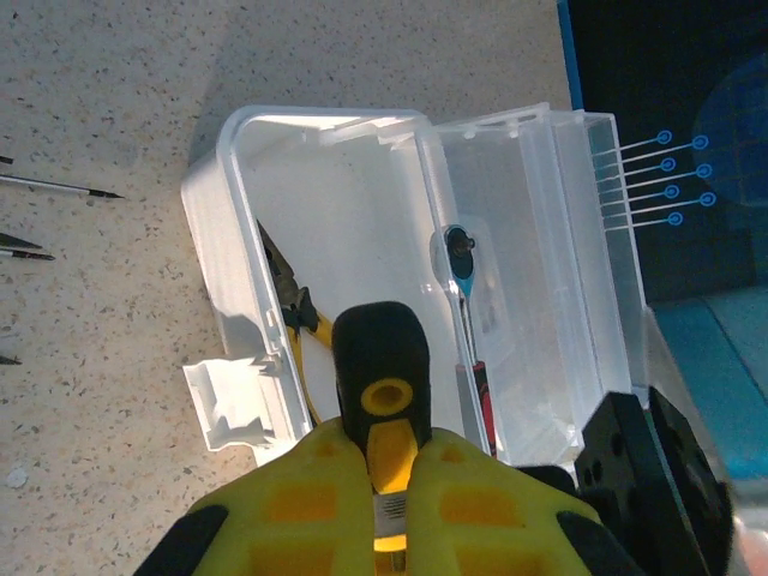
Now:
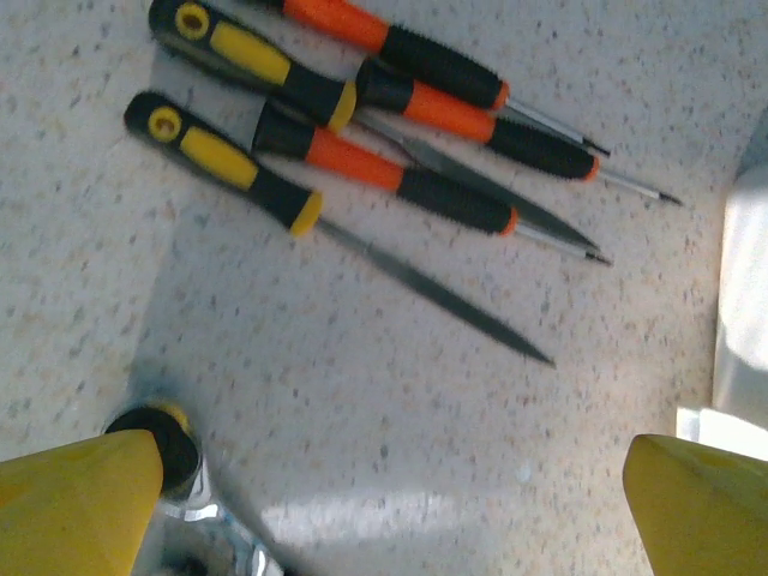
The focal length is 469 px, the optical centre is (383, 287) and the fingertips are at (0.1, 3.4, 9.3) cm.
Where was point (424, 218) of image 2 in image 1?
out of view
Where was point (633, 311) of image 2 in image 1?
[106, 296]
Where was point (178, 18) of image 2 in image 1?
out of view
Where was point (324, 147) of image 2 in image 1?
out of view
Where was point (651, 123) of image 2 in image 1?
[67, 132]
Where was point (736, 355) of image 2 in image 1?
[219, 311]
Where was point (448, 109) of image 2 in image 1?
out of view
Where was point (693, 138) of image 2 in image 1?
[122, 143]
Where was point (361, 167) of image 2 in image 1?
out of view
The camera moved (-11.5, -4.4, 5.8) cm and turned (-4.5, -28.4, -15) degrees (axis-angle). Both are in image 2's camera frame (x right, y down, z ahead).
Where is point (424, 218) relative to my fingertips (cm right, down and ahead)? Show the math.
In image 1: out of view, so can't triangulate
Depth by eye ≈ 16.9 cm
Right of the camera = (x − centre x) × depth ÷ focal length = (424 − 383) × 16.9 ÷ 469 = 1.5 cm
Down from the camera = (y − centre y) × depth ÷ focal length = (218 − 287) × 16.9 ÷ 469 = -2.5 cm
Offset = (right, down, depth) − fingertips = (1.5, -2.5, 16.9) − (0.1, 3.4, 9.3) = (1.4, -5.9, 7.6) cm
Is that point where the fingertips would close? no
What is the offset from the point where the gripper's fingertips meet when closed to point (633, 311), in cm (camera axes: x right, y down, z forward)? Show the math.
In image 1: (106, 296)
Lens distortion: small
With the camera's turn undone = (106, 296) rotated by (4.5, 28.4, 15) degrees = (373, 226)
Shift in x = 373 − 633 = -260 px
Pixels from centre = 373 − 383 = -10 px
Depth = (focal length × move right − pixels from centre × move ahead) ÷ shift = (469 × (-11.5) − (-10) × 5.8) ÷ (-260) = (-5393.5 − (-58)) ÷ (-260) = -5335.5 ÷ (-260) = 20.5 cm
Right of the camera = (x − centre x) × depth ÷ focal length = (633 − 383) × 20.5 ÷ 469 = 10.9 cm
Down from the camera = (y − centre y) × depth ÷ focal length = (311 − 287) × 20.5 ÷ 469 = 1.0 cm
Offset = (right, down, depth) − fingertips = (10.9, 1.0, 20.5) − (0.1, 3.4, 9.3) = (10.8, -2.4, 11.2) cm
Is that point where the fingertips would close? no
